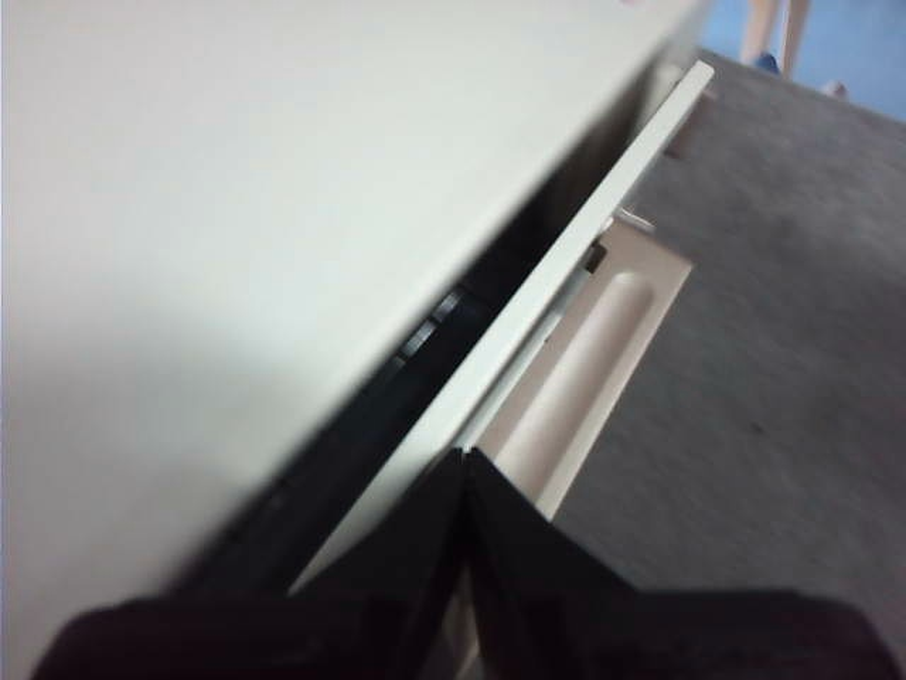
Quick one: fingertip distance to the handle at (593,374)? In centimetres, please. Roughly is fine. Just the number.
5
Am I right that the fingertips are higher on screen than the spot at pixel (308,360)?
no
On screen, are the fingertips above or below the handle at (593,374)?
below
